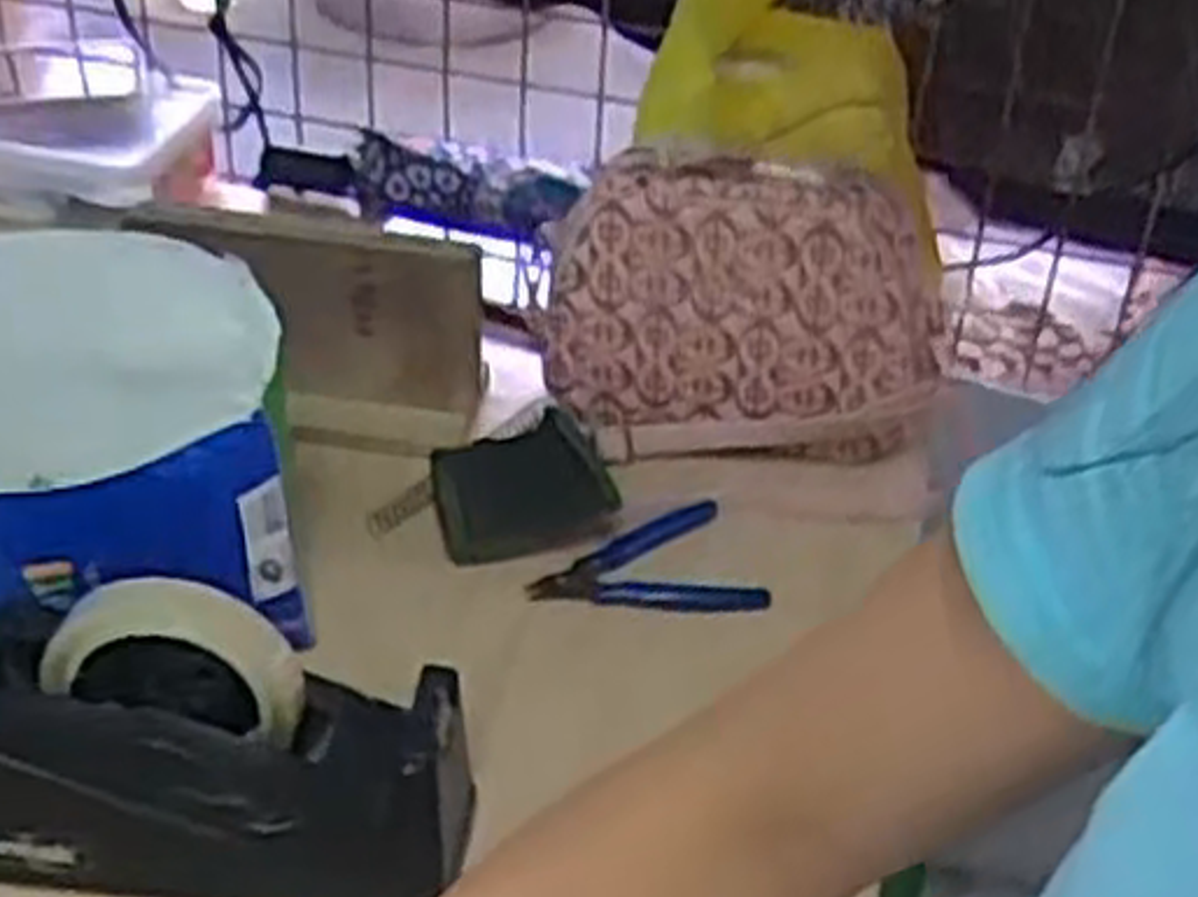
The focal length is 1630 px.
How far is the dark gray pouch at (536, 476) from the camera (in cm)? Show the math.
Edges: (440, 531), (607, 465)
Real size parallel to the image plane ≈ 9.7 cm
Apparent size = sqrt((607 - 440)^2 + (531 - 465)^2) = 180 px
Depth = focal length * real size / apparent size = 1630 * 9.7 / 180 = 87.8 cm
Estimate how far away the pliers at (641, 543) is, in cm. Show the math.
Edges: (526, 588), (768, 589)
Real size parallel to the image plane ≈ 12.9 cm
Apparent size = sqrt((768 - 526)^2 + (589 - 588)^2) = 242 px
Depth = focal length * real size / apparent size = 1630 * 12.9 / 242 = 86.9 cm
